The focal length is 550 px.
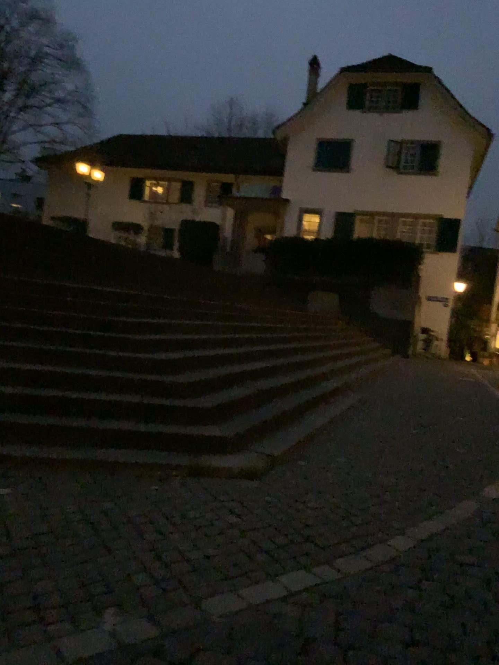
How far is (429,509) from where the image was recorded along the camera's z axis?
389 cm

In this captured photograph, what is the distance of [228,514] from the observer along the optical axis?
133 inches

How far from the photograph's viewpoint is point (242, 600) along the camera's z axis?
2.50 metres

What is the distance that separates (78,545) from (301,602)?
3.75 ft

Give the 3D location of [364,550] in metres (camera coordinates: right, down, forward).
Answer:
(0.66, 1.28, 3.16)

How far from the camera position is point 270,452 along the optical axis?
4520 mm

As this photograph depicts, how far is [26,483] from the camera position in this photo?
350cm

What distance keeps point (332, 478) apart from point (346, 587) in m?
1.58

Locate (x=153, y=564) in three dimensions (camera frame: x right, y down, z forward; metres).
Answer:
(-0.47, 1.17, 2.71)

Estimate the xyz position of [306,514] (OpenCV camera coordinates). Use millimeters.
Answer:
(372, 1212, 3553)

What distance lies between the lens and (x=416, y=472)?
15.2ft

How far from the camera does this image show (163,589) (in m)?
2.51

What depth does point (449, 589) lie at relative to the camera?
109 inches

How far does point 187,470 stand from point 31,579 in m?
1.64

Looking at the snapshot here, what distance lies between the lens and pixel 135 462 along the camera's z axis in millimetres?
3994
